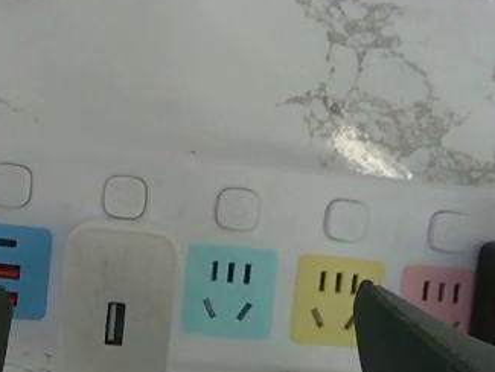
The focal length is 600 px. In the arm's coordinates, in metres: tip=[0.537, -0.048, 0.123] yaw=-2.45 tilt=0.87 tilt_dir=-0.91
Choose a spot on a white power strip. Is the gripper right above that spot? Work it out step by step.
White power strip: at (399, 224)
Spot straight below the gripper: (179, 291)
Gap right in the image ≈ 0.086 m
Gap up in the image ≈ 0.018 m
Image right, in the arm's axes = (cos(yaw), sin(yaw)) = (cos(-2.45), sin(-2.45)) = (-0.770, -0.638)
Image up, in the arm's axes = (-sin(yaw), cos(yaw)) = (0.638, -0.770)
Move = gap right · image right + gap up · image up = 0.086 · (-0.770, -0.638) + 0.018 · (0.638, -0.770) = (-0.055, -0.069) m
Target = tip + move = (0.537, -0.048) + (-0.055, -0.069) = (0.482, -0.117) m
Distance to move = √((-0.055)² + (-0.069)²) = 0.088 m
Lined up (within 0.02 m)? 0.088 ≥ 0.02, so no
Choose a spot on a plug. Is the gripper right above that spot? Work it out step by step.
Plug: at (119, 262)
Spot straight below the gripper: (179, 291)
Gap right in the image ≈ -0.016 m
Gap up in the image ≈ 0.008 m
Image right, in the arm's axes = (cos(yaw), sin(yaw)) = (cos(-2.45), sin(-2.45)) = (-0.770, -0.638)
Image up, in the arm's axes = (-sin(yaw), cos(yaw)) = (0.638, -0.770)
Move = gap right · image right + gap up · image up = -0.016 · (-0.770, -0.638) + 0.008 · (0.638, -0.770) = (0.017, 0.004) m
Target = tip + move = (0.537, -0.048) + (0.017, 0.004) = (0.554, -0.044) m
Distance to move = √(0.017² + 0.004²) = 0.017 m
Lined up (within 0.02 m)? 0.017 < 0.02, so yes
